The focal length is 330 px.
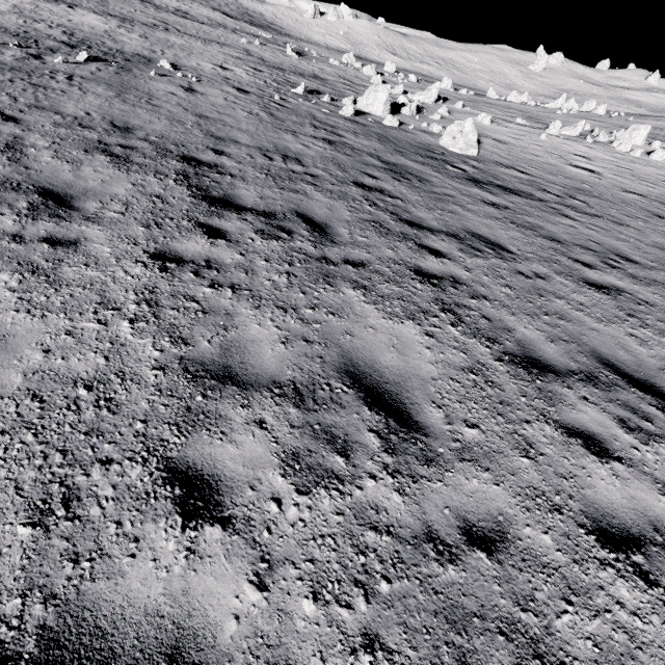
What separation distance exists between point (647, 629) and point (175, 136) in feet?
36.7

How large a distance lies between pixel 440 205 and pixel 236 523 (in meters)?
8.75

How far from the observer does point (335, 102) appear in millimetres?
17750

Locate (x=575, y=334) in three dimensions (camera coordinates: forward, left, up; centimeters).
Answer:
(543, -396, -3)

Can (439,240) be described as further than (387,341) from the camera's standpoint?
Yes

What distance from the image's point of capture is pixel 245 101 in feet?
43.4

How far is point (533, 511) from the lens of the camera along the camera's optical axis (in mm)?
2984

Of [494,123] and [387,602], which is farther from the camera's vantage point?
[494,123]

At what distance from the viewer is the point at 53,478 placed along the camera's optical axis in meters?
2.37

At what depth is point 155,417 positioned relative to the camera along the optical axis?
2.87 meters

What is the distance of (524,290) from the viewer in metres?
6.20

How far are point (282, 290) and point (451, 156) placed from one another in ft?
40.9

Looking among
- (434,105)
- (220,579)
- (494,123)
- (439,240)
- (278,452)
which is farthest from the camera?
(434,105)

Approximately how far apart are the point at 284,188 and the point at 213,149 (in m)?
2.51

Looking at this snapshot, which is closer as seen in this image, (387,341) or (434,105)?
(387,341)

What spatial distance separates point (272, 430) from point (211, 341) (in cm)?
128

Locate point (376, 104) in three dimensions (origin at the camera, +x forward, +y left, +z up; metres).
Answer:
(17.31, -2.30, 11.88)

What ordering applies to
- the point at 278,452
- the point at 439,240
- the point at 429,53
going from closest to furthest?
1. the point at 278,452
2. the point at 439,240
3. the point at 429,53

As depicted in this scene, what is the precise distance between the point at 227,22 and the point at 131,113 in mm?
45862

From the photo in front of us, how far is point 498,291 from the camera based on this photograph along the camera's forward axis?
19.5 ft

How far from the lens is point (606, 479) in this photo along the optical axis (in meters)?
3.42

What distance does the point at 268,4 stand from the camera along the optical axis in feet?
237

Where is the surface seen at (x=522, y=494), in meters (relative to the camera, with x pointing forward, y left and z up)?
(3.09, -1.76, -1.50)
